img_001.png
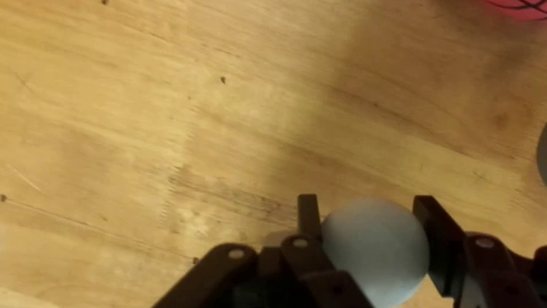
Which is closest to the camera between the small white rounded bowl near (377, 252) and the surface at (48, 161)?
The small white rounded bowl near (377, 252).
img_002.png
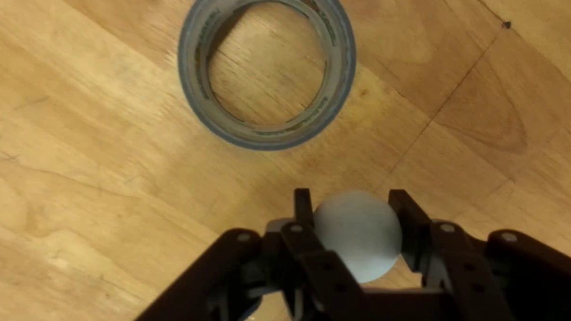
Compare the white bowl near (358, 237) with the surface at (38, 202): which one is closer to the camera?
The white bowl near (358, 237).
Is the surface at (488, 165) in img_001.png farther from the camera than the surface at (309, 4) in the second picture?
Yes.
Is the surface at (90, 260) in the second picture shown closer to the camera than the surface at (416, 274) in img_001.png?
No.
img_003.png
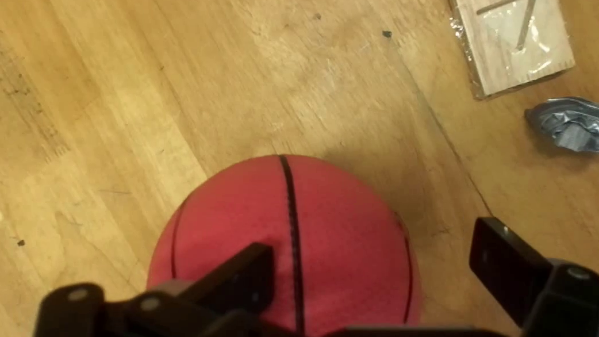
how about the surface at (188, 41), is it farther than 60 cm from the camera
No.
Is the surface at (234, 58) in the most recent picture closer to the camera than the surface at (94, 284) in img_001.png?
Yes.
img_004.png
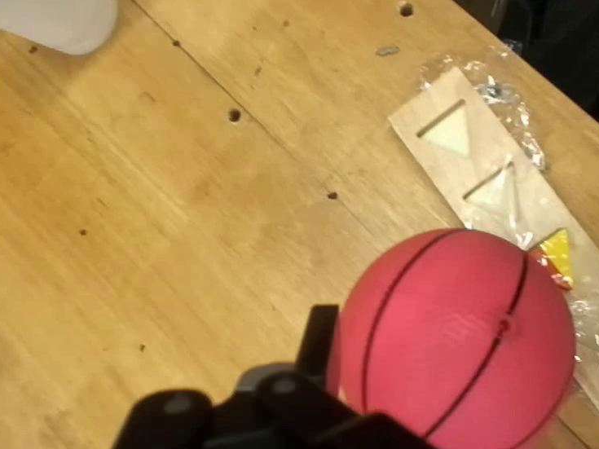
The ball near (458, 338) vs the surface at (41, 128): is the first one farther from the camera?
No.
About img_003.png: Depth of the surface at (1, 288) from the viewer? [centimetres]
31.4 cm.
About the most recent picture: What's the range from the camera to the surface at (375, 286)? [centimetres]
27.0 cm.
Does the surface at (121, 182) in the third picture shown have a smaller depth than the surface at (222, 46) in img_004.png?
Yes.
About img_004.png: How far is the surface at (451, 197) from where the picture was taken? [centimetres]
34.5 cm.
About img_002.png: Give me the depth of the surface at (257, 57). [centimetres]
22.4 cm.
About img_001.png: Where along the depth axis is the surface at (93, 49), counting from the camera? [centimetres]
30.5 cm.
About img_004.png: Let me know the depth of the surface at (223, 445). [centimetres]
11.0 cm.
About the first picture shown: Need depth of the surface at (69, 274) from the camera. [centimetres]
35.3 cm.
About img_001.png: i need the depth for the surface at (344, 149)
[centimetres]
31.3 cm.
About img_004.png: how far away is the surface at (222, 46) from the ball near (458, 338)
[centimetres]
27.7 cm.
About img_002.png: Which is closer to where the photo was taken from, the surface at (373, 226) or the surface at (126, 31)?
The surface at (373, 226).
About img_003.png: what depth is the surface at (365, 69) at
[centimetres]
28.1 cm.
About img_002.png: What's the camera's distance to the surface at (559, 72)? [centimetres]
23.8 cm.
